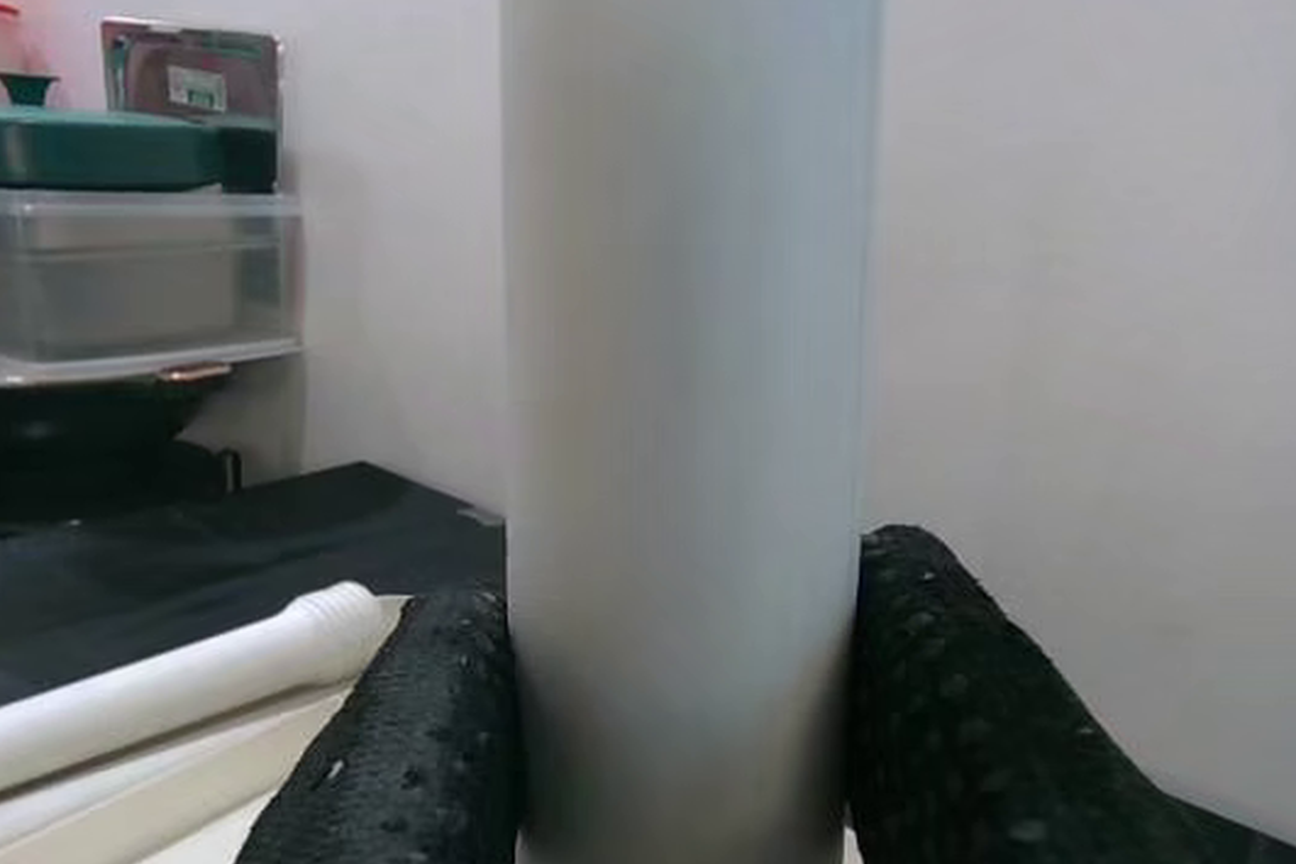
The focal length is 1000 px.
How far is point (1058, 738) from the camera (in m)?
0.065
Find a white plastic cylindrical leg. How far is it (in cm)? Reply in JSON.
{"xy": [687, 67], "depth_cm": 6.8}
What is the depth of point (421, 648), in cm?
8.2
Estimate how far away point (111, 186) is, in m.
0.831
